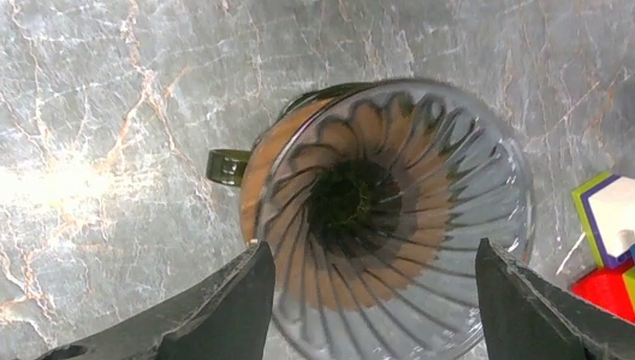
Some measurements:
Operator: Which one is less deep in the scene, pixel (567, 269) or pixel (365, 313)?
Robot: Pixel (365, 313)
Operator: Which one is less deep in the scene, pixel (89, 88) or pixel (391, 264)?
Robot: Pixel (391, 264)
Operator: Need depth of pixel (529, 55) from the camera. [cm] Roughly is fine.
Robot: About 34 cm
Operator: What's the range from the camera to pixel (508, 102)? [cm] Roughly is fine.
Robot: About 34 cm
